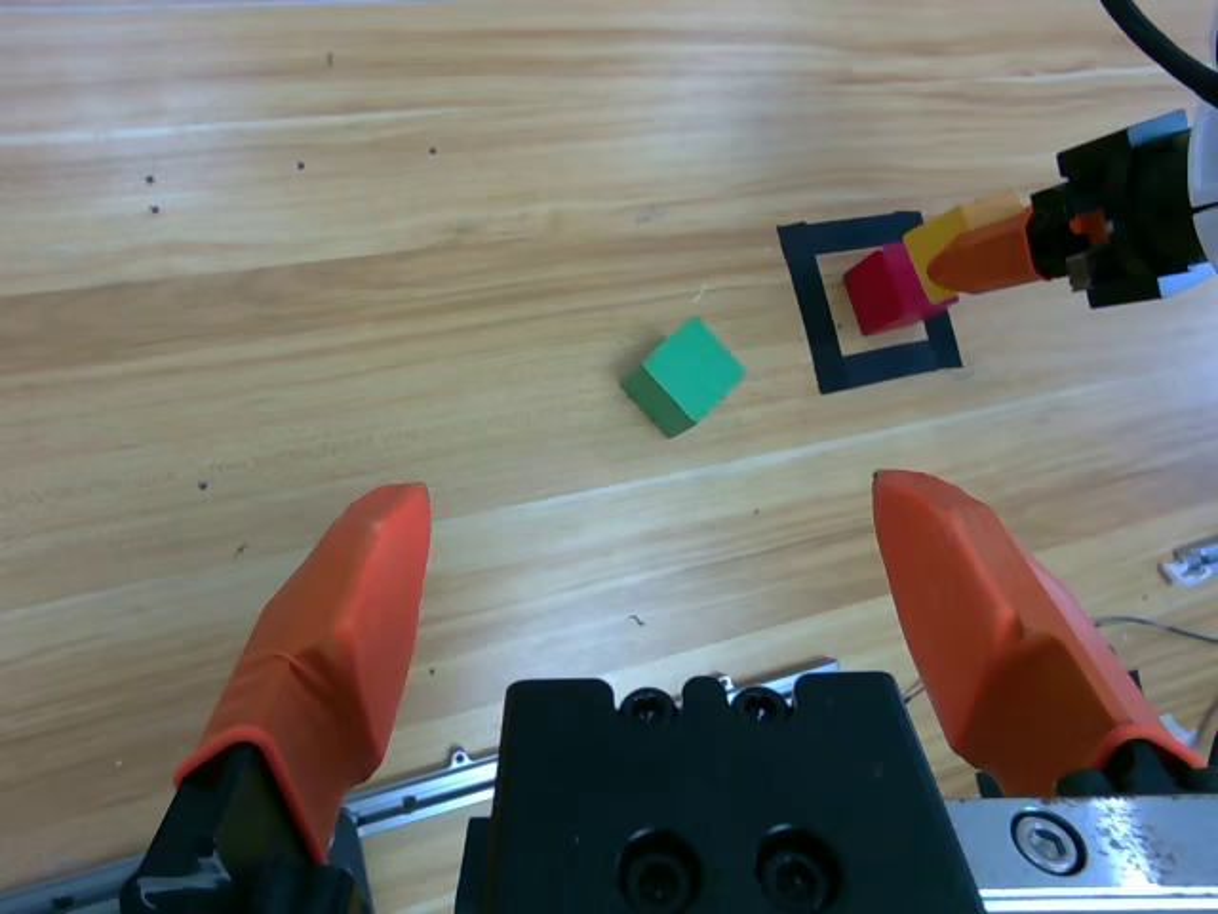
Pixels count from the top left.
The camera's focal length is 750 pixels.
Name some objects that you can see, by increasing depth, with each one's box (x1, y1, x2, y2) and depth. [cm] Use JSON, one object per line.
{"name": "silver metal rail", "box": [0, 663, 1218, 914], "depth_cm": 6.4}
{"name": "green cube", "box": [622, 318, 744, 438], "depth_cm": 36.9}
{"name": "red cube", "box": [845, 242, 957, 335], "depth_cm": 41.4}
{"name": "small metal bracket", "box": [1159, 541, 1218, 586], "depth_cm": 46.6}

